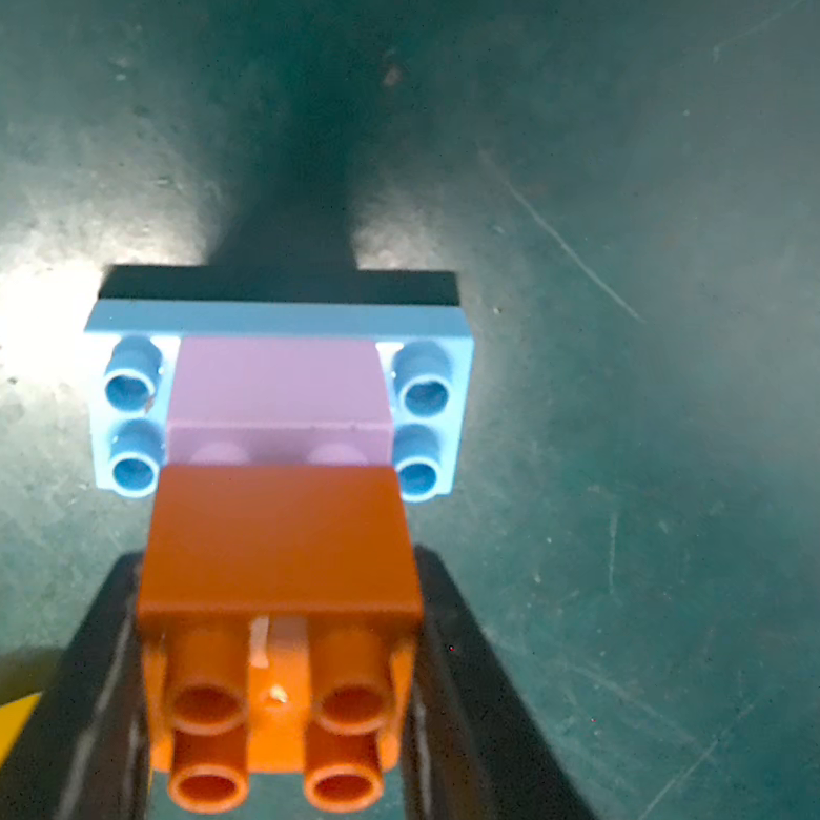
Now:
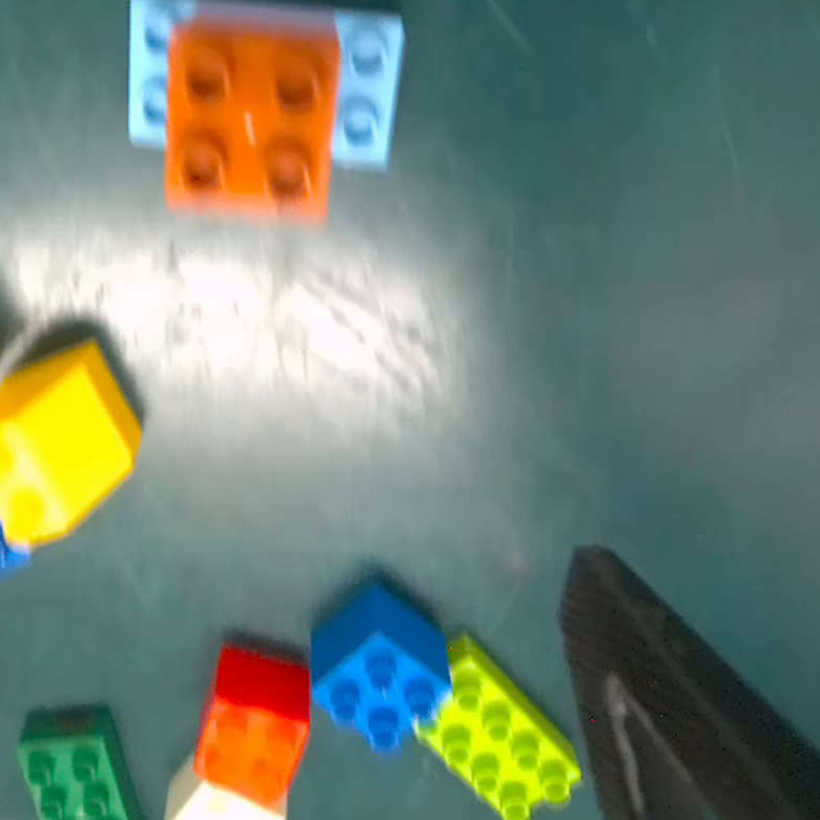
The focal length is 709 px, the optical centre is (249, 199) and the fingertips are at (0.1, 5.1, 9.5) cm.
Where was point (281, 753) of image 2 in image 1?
out of view
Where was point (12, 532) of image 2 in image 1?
out of view
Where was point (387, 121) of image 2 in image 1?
[452, 449]
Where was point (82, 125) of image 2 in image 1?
[31, 453]
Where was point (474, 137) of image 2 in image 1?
[565, 427]
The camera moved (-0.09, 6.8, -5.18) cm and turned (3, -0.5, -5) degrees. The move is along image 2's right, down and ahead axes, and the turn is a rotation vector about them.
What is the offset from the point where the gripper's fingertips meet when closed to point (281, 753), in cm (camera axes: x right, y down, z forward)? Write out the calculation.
In image 1: out of view, so can't triangulate
Estimated depth ≈ 22.8 cm
Right of the camera ≈ 1.0 cm
Down from the camera ≈ 16.7 cm
From the fingertips = (right, down, depth) - fingertips = (1.0, 16.7, 22.8) - (0.1, 5.1, 9.5) = (0.9, 11.6, 13.3) cm
Between the fingers? no
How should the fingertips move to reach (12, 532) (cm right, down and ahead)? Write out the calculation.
In image 1: out of view, so can't triangulate
Estimated depth ≈ 19.5 cm
Right of the camera ≈ -6.6 cm
Down from the camera ≈ 8.6 cm
From the fingertips = (right, down, depth) - fingertips = (-6.6, 8.6, 19.5) - (0.1, 5.1, 9.5) = (-6.7, 3.5, 10.0) cm
Between the fingers? no
